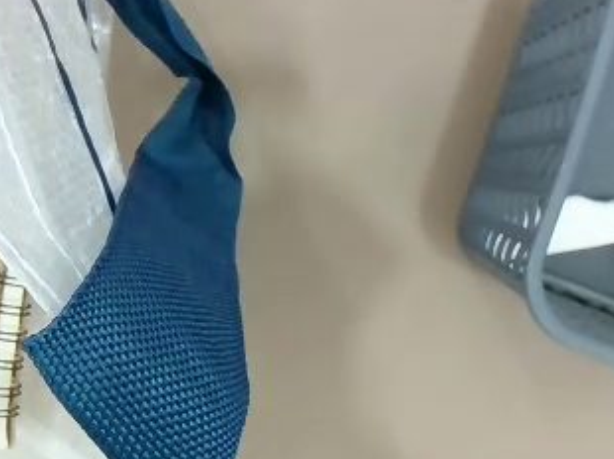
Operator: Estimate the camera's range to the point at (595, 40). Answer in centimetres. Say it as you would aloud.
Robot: Twenty centimetres.
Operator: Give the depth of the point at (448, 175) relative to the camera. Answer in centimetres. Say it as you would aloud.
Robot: Thirty-four centimetres.
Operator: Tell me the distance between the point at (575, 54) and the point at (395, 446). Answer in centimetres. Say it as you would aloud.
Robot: Twenty-one centimetres.
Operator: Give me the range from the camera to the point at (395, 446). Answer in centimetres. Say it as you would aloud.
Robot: Thirty-five centimetres.
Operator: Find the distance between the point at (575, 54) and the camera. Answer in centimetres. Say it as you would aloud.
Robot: Twenty-two centimetres.
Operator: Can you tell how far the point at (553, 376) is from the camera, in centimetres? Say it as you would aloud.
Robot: Thirty-four centimetres.
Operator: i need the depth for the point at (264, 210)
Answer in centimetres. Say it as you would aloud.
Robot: Thirty-four centimetres.
